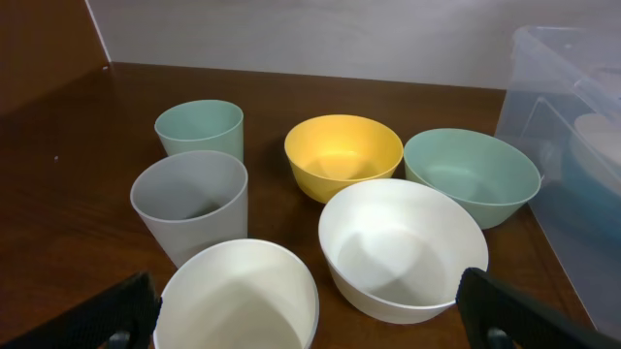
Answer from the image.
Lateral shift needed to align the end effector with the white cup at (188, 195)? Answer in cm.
Roughly 10.1 cm left.
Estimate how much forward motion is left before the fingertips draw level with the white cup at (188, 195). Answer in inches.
The white cup at (188, 195) is 6.1 in ahead.
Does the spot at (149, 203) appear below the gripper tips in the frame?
No.
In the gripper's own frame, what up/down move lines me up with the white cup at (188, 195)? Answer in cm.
It's 5.7 cm down.
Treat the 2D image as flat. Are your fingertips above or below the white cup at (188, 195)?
In the 2D image, the fingertips are below the white cup at (188, 195).
